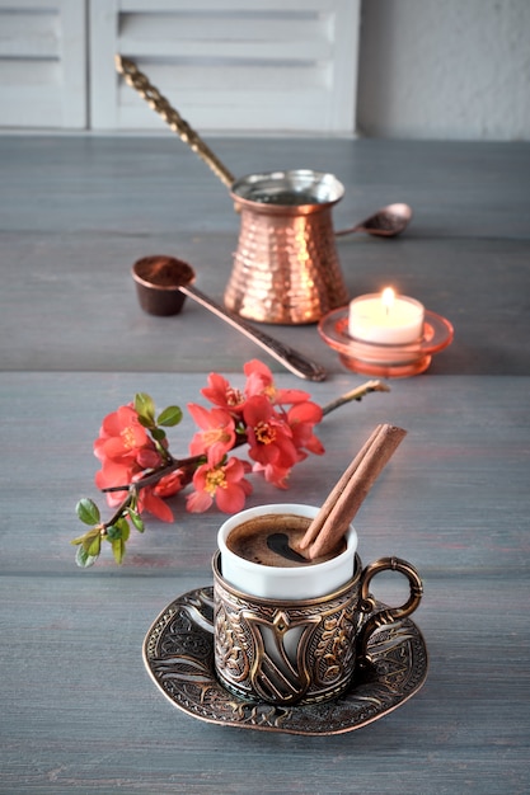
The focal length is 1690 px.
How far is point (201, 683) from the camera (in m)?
0.650
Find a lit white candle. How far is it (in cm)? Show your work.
Location: (385, 319)
Edges: (348, 316), (422, 320)
Apparent size = sqrt((422 - 348)^2 + (320 - 316)^2) = 74 px
Actual size ≈ 4.1 cm
Distance = focal length * actual size / apparent size = 1690 * 4.1 / 74 = 93.6 cm
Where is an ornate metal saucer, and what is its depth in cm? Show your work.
Location: (220, 706)
Edges: (144, 661), (418, 688)
Apparent size = sqrt((418 - 144)^2 + (688 - 661)^2) = 275 px
Actual size ≈ 10.6 cm
Distance = focal length * actual size / apparent size = 1690 * 10.6 / 275 = 65.1 cm
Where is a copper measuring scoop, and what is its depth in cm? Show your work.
Location: (170, 299)
Edges: (132, 266), (323, 377)
Apparent size = sqrt((323 - 132)^2 + (377 - 266)^2) = 221 px
Actual size ≈ 13.5 cm
Distance = focal length * actual size / apparent size = 1690 * 13.5 / 221 = 103.2 cm
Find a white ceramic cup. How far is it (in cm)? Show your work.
Location: (290, 574)
Edges: (220, 551), (352, 573)
Apparent size = sqrt((352 - 220)^2 + (573 - 551)^2) = 134 px
Actual size ≈ 5.0 cm
Distance = focal length * actual size / apparent size = 1690 * 5.0 / 134 = 63.1 cm
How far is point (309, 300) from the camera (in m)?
1.020
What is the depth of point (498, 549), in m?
0.757
